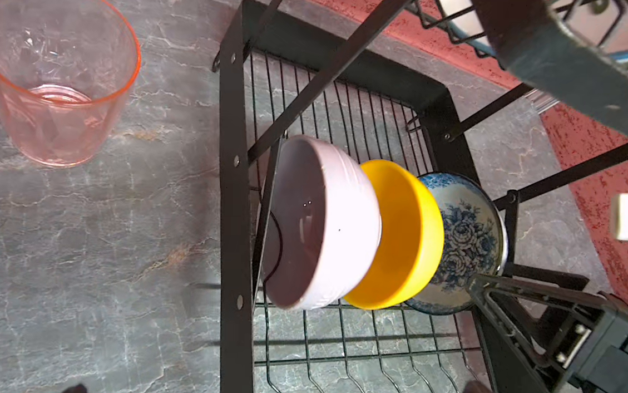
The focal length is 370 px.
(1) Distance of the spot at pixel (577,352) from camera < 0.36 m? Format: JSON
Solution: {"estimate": true}
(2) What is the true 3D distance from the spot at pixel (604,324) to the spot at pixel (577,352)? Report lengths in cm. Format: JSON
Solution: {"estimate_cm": 2.3}
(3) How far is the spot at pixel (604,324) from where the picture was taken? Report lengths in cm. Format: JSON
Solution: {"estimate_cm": 25.5}
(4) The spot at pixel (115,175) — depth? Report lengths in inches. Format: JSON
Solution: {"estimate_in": 10.7}
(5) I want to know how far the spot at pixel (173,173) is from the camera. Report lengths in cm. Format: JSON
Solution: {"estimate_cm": 30.1}
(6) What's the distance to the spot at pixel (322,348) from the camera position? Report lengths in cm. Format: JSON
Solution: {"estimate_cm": 31.7}
